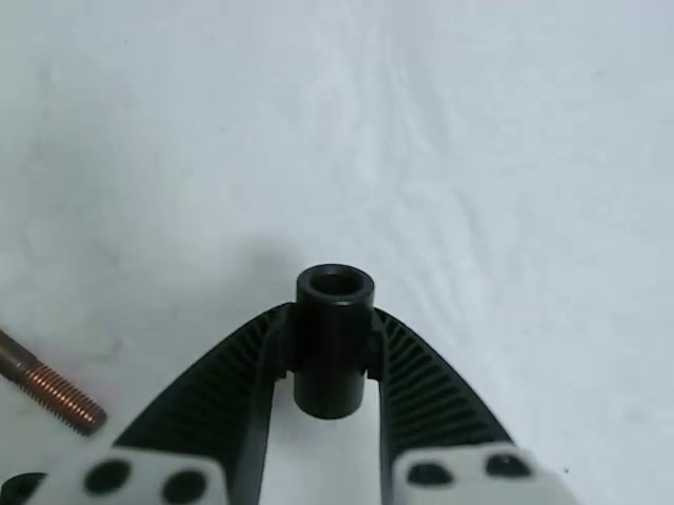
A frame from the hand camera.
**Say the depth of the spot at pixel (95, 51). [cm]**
16.0

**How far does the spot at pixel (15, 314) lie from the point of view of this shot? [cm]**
15.8

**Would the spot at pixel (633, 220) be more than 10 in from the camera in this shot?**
Nope

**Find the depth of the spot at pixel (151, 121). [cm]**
15.8

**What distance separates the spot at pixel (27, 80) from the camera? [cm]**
16.1

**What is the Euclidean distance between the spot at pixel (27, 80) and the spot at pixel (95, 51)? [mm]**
26

